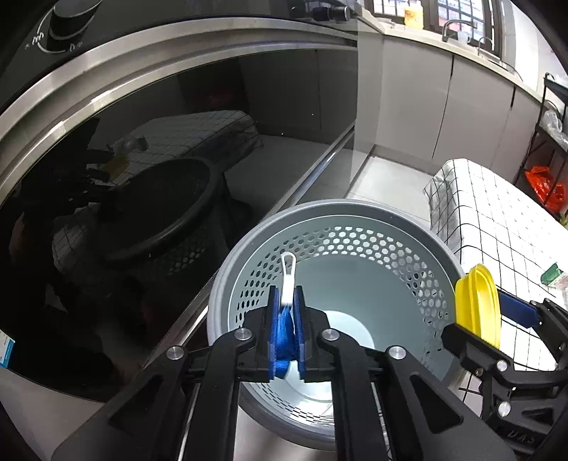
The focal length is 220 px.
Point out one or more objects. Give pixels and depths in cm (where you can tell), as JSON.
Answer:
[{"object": "grey perforated trash bin", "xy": [355, 220], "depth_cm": 27.1}, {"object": "black glass oven door", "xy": [159, 170]}, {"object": "knob", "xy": [71, 21]}]

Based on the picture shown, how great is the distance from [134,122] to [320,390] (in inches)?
17.78

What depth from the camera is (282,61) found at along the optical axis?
0.761 ft

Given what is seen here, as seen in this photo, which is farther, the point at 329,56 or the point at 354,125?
the point at 354,125

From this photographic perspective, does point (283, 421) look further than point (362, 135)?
No

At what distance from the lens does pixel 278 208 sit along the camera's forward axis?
0.391 m

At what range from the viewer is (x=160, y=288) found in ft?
0.716

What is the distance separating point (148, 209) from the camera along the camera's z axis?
17.5 cm

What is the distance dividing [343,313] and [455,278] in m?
0.243

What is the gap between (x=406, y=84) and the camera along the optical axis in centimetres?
75.6

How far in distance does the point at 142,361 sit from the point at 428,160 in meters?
1.395

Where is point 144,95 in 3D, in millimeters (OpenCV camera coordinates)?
(-111, -113, 119)

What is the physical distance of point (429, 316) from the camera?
21.5 centimetres

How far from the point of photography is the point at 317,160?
46.8 cm

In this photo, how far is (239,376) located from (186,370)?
0.020 m

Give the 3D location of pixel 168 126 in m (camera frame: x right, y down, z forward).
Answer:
(-0.103, -0.099, 0.156)

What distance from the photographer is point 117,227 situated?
152mm

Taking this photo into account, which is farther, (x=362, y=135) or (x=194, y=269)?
(x=362, y=135)
